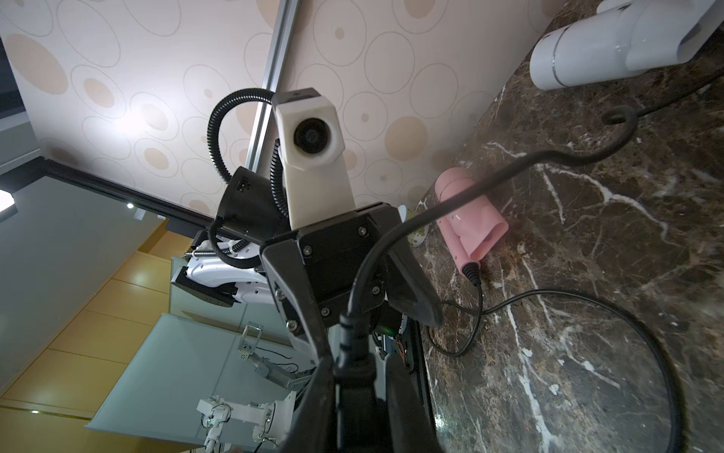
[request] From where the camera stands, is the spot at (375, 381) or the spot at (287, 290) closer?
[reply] The spot at (375, 381)
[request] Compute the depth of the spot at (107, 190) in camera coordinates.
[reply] 70.6 cm
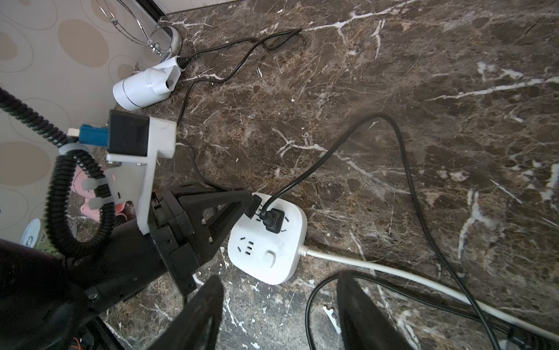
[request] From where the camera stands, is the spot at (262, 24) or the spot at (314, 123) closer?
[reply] The spot at (314, 123)
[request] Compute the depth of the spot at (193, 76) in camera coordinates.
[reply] 46.8 cm
